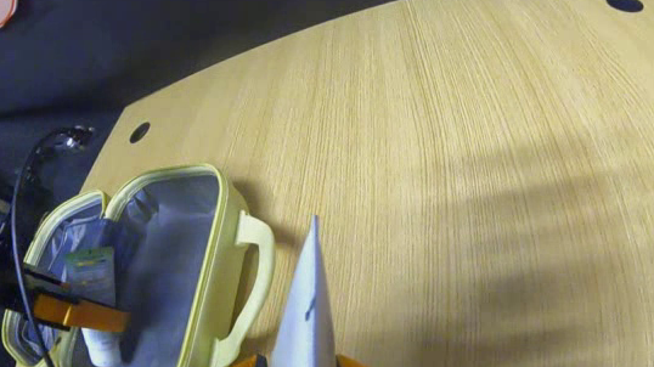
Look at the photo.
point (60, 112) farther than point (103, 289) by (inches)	15.9
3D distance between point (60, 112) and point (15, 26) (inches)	12.0
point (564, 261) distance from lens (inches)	10.1
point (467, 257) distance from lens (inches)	11.7
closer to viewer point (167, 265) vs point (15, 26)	point (167, 265)
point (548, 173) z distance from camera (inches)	11.8
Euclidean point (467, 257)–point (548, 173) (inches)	4.4
